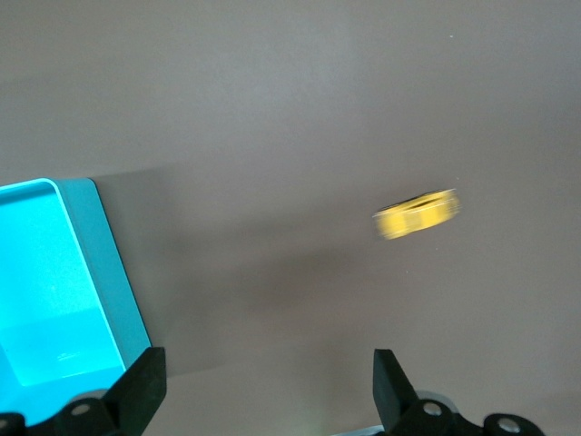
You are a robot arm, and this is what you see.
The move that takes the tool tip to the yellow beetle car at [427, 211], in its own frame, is 8.4 inches to the right, 1.8 inches up and 14.9 inches forward.
